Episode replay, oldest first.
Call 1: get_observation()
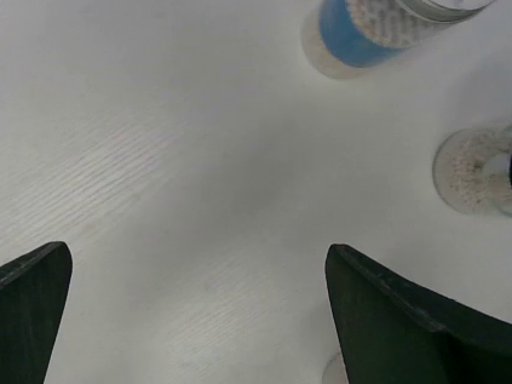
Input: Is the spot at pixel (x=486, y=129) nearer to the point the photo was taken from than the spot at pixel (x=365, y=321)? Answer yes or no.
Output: no
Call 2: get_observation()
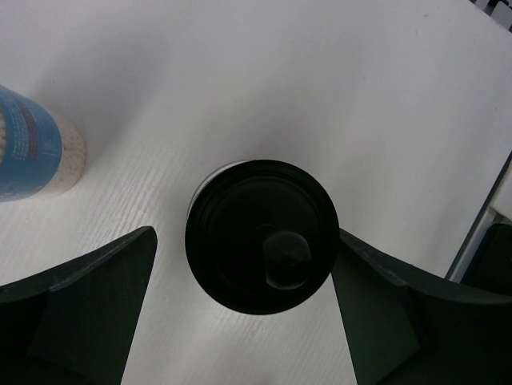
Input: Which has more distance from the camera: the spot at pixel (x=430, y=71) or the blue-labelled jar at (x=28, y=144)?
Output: the spot at pixel (x=430, y=71)
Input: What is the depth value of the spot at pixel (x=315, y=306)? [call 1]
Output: around 35.8 cm
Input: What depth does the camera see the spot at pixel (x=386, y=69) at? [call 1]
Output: around 36.0 cm
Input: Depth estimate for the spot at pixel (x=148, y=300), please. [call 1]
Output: around 33.8 cm
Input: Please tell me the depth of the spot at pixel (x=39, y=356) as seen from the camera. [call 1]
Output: around 12.1 cm
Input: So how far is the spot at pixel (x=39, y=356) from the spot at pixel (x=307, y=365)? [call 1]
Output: around 27.1 cm
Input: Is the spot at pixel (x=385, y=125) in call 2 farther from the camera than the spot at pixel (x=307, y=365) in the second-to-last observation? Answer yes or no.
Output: no
